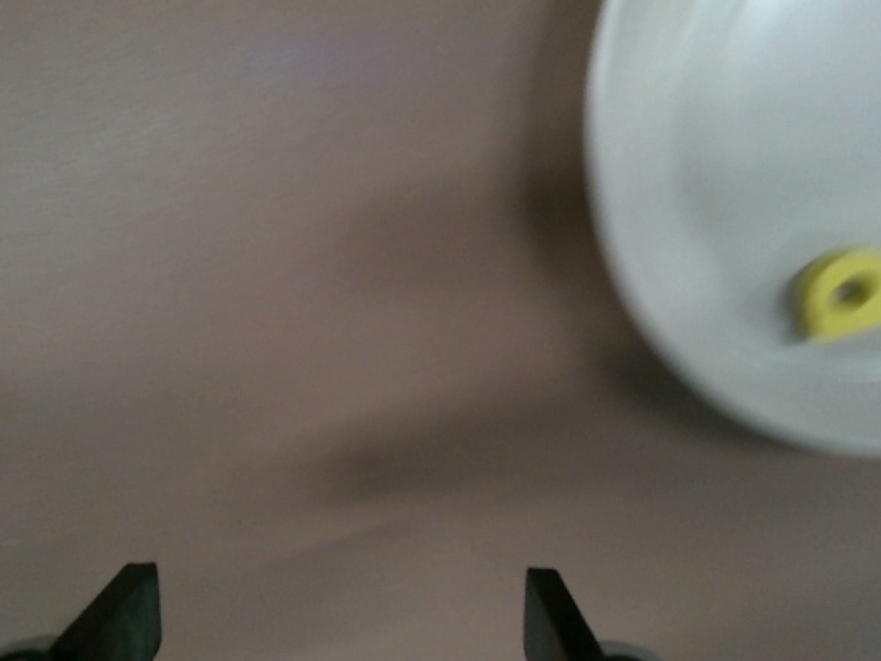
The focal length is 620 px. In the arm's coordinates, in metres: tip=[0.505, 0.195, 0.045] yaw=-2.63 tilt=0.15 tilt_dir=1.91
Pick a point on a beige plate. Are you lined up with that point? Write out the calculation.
Beige plate: at (722, 160)
Where the gripper would land: (359, 487)
Gap right in the picture ≈ 0.107 m
Gap up in the picture ≈ 0.107 m
Picture right, in the arm's axes = (cos(yaw), sin(yaw)) = (cos(-2.63), sin(-2.63)) = (-0.872, -0.490)
Picture up, in the arm's axes = (-sin(yaw), cos(yaw)) = (0.490, -0.872)
Move = gap right × picture right + gap up × picture up = 0.107 × (-0.872, -0.490) + 0.107 × (0.490, -0.872) = (-0.041, -0.146) m
Goal = tip + move = (0.505, 0.195) + (-0.041, -0.146) = (0.464, 0.049) m
Distance to move = √((-0.041)² + (-0.146)²) = 0.152 m
Lined up (within 0.02 m)? 0.152 ≥ 0.02, so no
